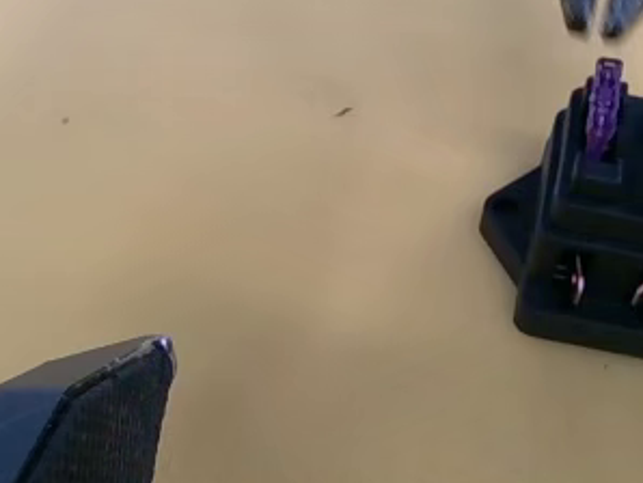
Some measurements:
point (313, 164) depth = 7.2 in
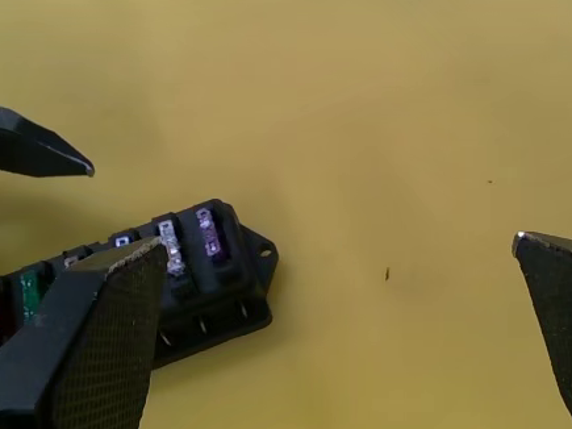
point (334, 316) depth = 7.4 in
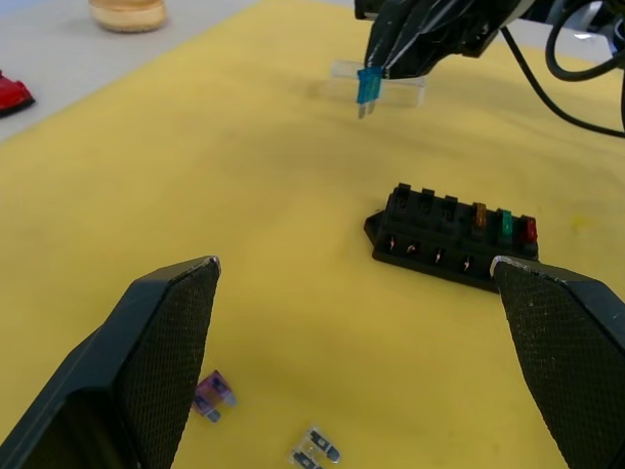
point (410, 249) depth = 9.3 in
